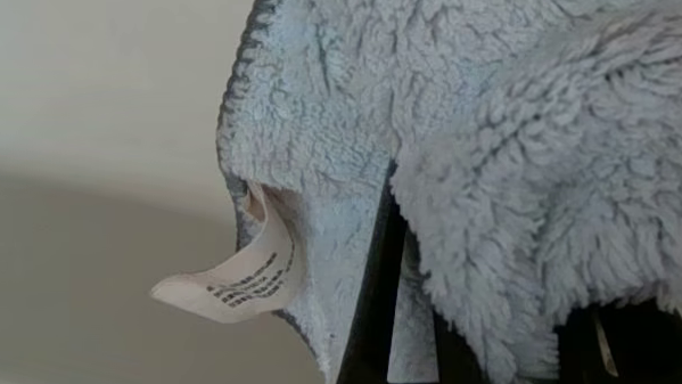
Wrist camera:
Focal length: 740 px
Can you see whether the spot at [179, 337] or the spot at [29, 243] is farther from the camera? The spot at [29, 243]
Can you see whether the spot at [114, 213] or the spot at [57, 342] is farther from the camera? The spot at [114, 213]
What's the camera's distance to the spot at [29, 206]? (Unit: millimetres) 343 mm
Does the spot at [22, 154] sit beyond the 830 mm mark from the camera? No
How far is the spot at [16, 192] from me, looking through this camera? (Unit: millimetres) 351 mm
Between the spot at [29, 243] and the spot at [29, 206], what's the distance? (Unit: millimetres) 20 mm
